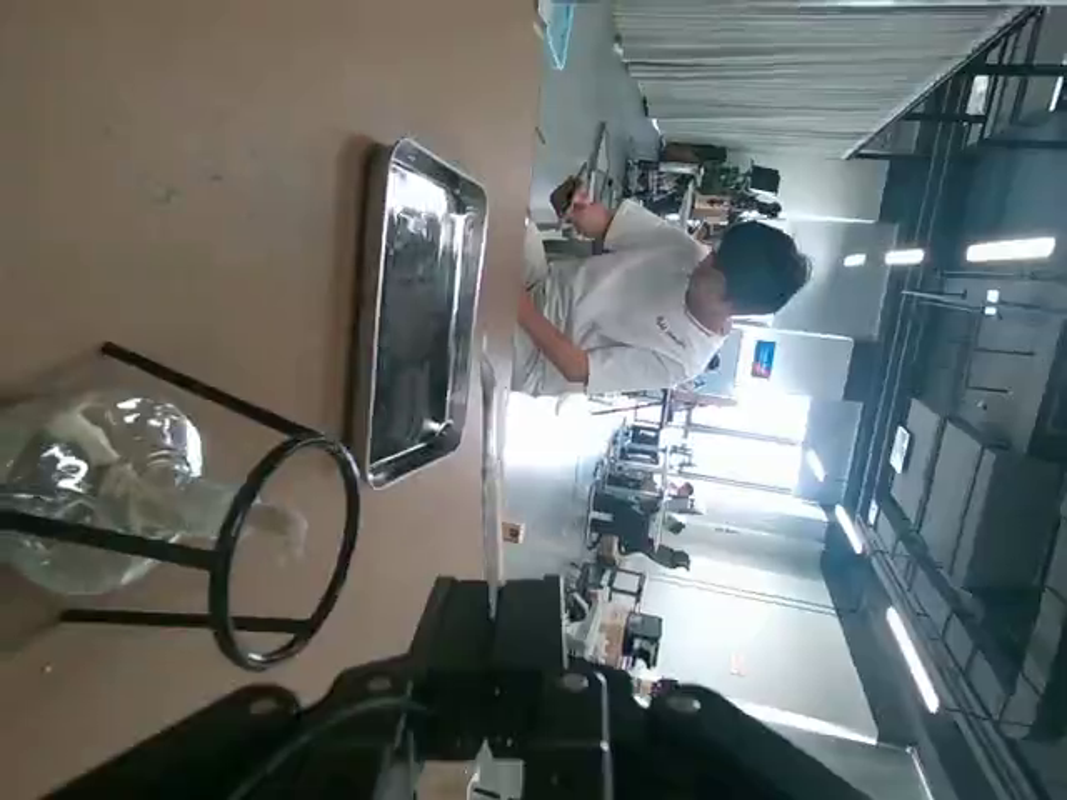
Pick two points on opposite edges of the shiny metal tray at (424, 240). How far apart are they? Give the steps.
True size: about 26.6 cm
Edges: (401, 478), (431, 154)
Apparent size = sqrt((431 - 401)^2 + (478 - 154)^2) = 325 px
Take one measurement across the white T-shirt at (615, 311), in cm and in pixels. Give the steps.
True size: about 45.5 cm
Edges: (612, 221), (618, 391)
Apparent size = sqrt((618 - 612)^2 + (391 - 221)^2) = 170 px
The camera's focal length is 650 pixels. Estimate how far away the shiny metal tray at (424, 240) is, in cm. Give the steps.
Depth = focal length * true size / apparent size = 650 * 26.6 / 325 = 53.2 cm
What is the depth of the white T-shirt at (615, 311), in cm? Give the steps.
Depth = focal length * true size / apparent size = 650 * 45.5 / 170 = 174.0 cm
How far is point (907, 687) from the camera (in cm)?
472.0
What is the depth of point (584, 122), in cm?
406.4
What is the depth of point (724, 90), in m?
4.989
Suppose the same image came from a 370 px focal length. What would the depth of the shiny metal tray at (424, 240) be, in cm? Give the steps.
Depth = focal length * true size / apparent size = 370 * 26.6 / 325 = 30.3 cm
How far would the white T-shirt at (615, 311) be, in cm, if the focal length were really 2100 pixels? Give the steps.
Depth = focal length * true size / apparent size = 2100 * 45.5 / 170 = 562.1 cm
